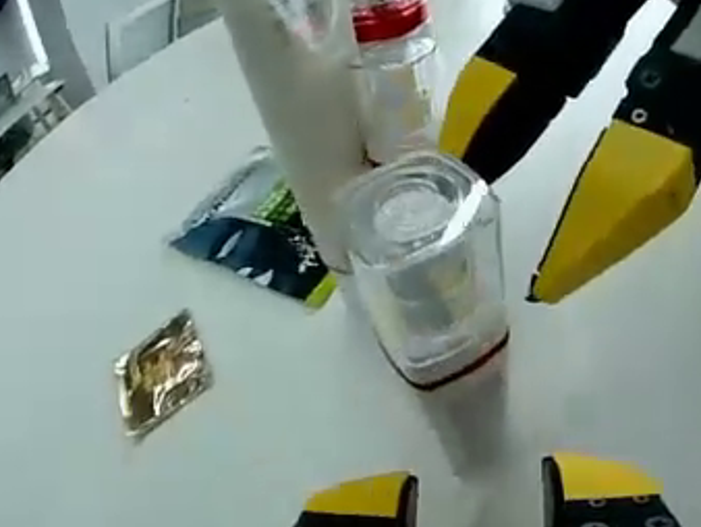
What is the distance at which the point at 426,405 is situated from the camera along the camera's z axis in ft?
0.58

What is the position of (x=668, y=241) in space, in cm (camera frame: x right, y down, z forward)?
(17.0, -1.2, 19.1)

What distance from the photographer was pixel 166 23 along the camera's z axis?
1202 millimetres

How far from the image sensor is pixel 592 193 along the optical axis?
0.271 feet

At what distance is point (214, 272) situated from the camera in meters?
0.28

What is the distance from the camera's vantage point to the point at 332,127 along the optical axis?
0.15m

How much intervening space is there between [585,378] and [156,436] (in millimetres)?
212

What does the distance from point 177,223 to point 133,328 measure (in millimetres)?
99

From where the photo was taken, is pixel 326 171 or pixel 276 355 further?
pixel 276 355

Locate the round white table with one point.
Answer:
(30, 366)

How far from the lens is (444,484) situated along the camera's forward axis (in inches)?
5.93

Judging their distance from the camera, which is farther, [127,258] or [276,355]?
[127,258]

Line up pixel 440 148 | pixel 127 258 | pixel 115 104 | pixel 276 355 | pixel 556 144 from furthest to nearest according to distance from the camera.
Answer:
pixel 115 104 > pixel 127 258 > pixel 556 144 > pixel 276 355 > pixel 440 148

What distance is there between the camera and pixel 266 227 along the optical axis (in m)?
0.29

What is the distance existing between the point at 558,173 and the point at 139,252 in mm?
314

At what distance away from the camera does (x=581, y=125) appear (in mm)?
284

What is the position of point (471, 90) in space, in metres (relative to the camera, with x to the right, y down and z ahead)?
(0.031, -0.048, 0.111)

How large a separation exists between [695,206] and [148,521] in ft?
1.15
